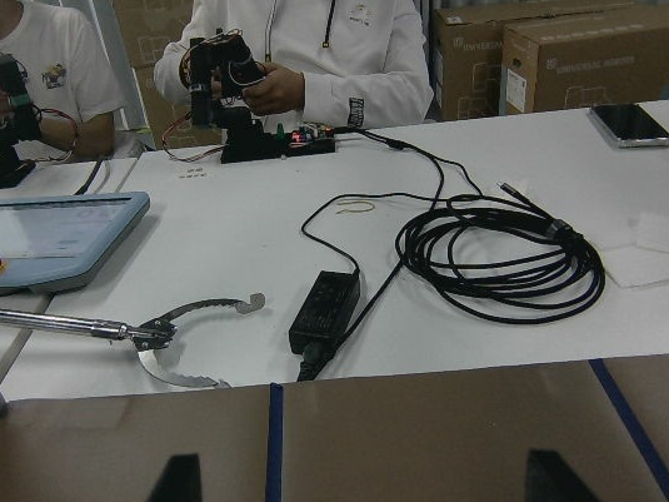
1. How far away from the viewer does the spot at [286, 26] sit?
roughly 1.226m
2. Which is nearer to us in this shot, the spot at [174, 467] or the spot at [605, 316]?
the spot at [174, 467]
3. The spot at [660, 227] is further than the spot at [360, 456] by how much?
roughly 0.322m
